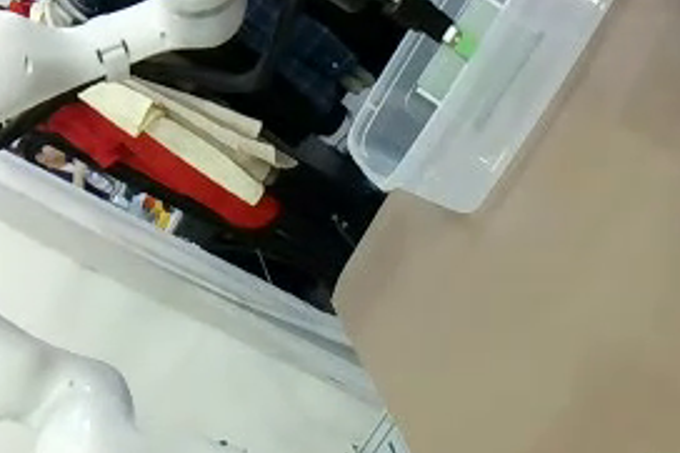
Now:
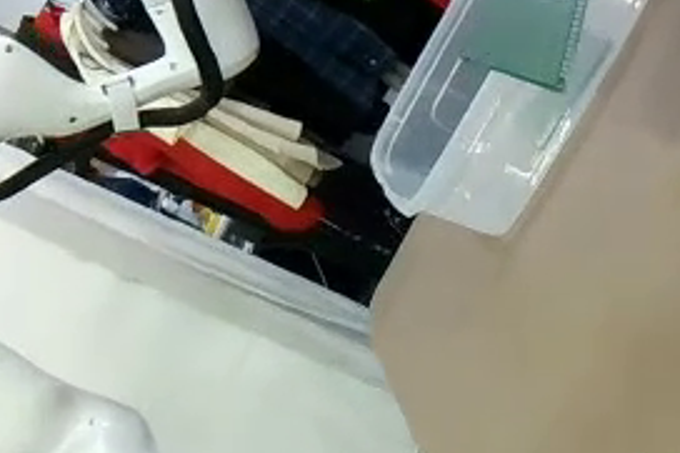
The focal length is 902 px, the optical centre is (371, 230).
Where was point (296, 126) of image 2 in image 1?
[256, 125]
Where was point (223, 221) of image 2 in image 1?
[176, 217]
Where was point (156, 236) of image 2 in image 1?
[112, 228]
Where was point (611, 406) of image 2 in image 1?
[575, 356]
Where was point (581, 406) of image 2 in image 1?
[547, 358]
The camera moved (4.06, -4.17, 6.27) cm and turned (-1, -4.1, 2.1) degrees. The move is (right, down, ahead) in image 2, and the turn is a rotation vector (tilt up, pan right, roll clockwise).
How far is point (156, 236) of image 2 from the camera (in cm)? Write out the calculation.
Match in image 1: (112, 228)
Lens distortion: too large to triangulate
Depth ≈ 221.0 cm
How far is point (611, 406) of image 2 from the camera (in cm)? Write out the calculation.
Match in image 1: (575, 356)
Lens distortion: too large to triangulate
Depth ≈ 57.2 cm
